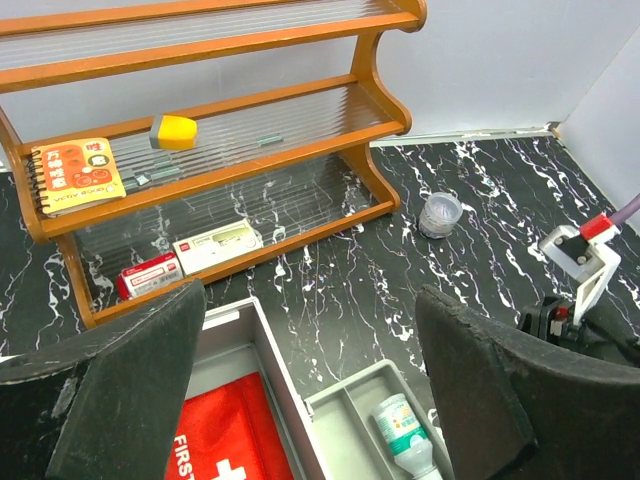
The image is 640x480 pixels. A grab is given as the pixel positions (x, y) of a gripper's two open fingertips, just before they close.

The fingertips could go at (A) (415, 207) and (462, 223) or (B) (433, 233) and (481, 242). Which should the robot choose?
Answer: A

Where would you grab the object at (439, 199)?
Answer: [[416, 206], [459, 229]]

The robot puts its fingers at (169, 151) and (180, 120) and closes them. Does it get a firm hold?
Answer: Yes

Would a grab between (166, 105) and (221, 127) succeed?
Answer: No

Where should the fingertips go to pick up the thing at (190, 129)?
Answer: [[145, 122], [202, 147]]

